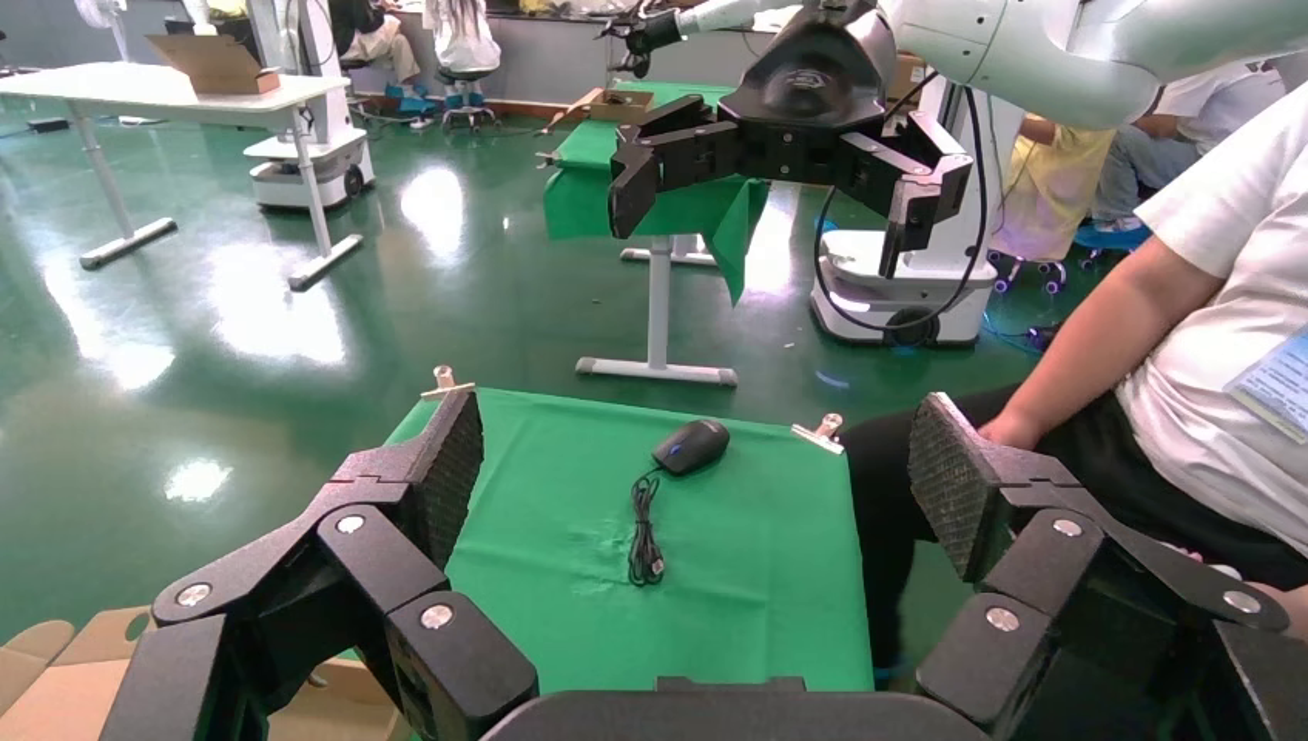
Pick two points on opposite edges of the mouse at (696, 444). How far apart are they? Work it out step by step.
Real size ≈ 9.7 cm
Opposite edges: (661, 468), (724, 426)
Size in the image = √((724 - 661)² + (468 - 426)²) = 76 px
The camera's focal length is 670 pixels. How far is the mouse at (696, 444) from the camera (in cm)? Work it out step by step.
Depth = focal length × real size / size in the image = 670 × 9.7 / 76 = 85.5 cm
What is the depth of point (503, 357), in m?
2.291
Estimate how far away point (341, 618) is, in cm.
10.3
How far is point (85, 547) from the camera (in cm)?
155.0
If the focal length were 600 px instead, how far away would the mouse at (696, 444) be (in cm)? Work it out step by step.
Depth = focal length × real size / size in the image = 600 × 9.7 / 76 = 76.6 cm
